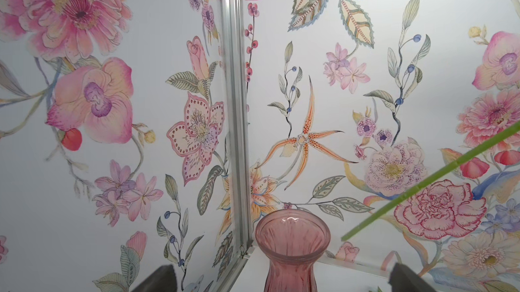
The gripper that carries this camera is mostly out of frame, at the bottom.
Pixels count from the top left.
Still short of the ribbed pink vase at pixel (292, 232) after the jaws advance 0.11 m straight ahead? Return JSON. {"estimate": true}
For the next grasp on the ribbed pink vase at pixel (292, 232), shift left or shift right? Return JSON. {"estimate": "right"}
